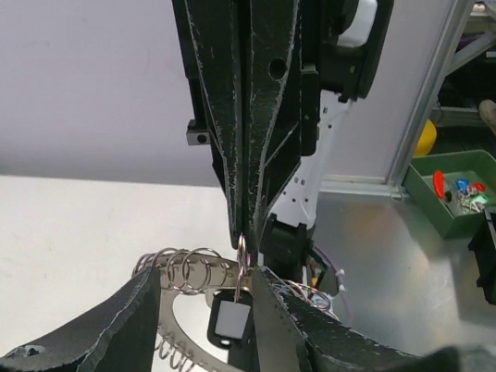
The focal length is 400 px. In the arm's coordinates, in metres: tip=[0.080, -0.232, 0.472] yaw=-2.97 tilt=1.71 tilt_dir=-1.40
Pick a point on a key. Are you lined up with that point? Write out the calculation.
Key: pixel (229, 319)
Where the gripper would land if it went straight down: below the image
Error right in the image ≈ 0.009 m
Error up in the image ≈ 0.011 m
Image right, in the arm's axes = (cos(yaw), sin(yaw)) = (cos(-2.97), sin(-2.97)) = (-0.985, -0.171)
Image up, in the arm's axes = (-sin(yaw), cos(yaw)) = (0.171, -0.985)
Move = error right × image right + error up × image up = 0.009 × (-0.985, -0.171) + 0.011 × (0.171, -0.985) = (-0.007, -0.012) m
Goal = tip + move = (0.080, -0.232) + (-0.007, -0.012) = (0.073, -0.244) m
Distance to move = √((-0.007)² + (-0.012)²) = 0.014 m
Lined up (within 0.02 m)? 0.014 < 0.02, so yes
